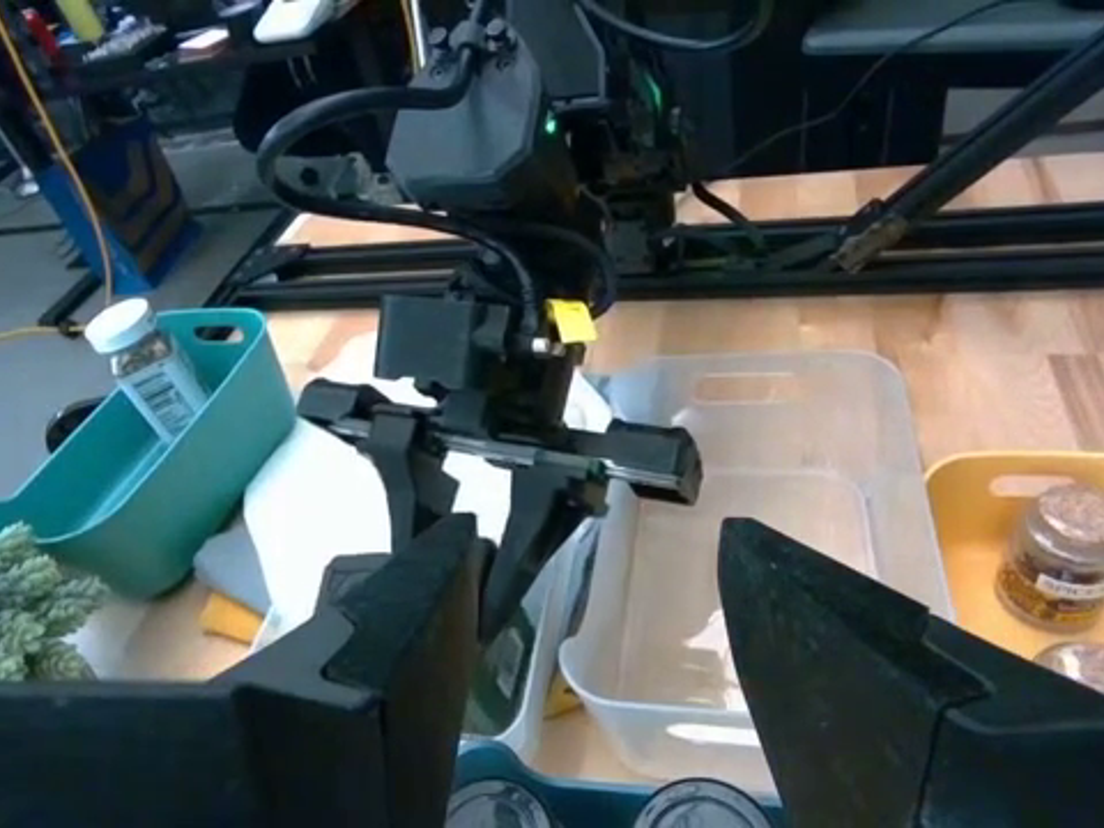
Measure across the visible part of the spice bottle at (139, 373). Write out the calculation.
Real size ≈ 4.6 cm
Opposite edges: (120, 388), (176, 347)
Apparent size = √((176 − 120)² + (388 − 347)²) = 69 px
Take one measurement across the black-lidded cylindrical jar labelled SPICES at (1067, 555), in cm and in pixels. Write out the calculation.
Real size ≈ 6.6 cm
Opposite edges: (1033, 624), (1100, 490)
Apparent size = √((1100 − 1033)² + (624 − 490)²) = 150 px
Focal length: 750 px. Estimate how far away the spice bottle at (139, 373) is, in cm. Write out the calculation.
Distance from the camera = focal length × real size / apparent size = 750 × 4.6 / 69 = 50.0 cm
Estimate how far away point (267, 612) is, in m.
0.41
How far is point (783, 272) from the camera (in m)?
0.53
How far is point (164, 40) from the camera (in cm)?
201.5
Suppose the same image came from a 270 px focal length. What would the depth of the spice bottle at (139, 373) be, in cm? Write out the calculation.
Distance from the camera = focal length × real size / apparent size = 270 × 4.6 / 69 = 18.0 cm
